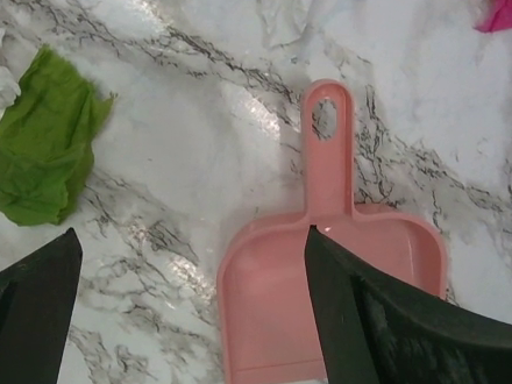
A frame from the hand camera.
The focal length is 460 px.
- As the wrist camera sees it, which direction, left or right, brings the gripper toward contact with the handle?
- right
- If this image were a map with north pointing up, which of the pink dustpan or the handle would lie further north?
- the handle
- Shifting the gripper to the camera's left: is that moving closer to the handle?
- no
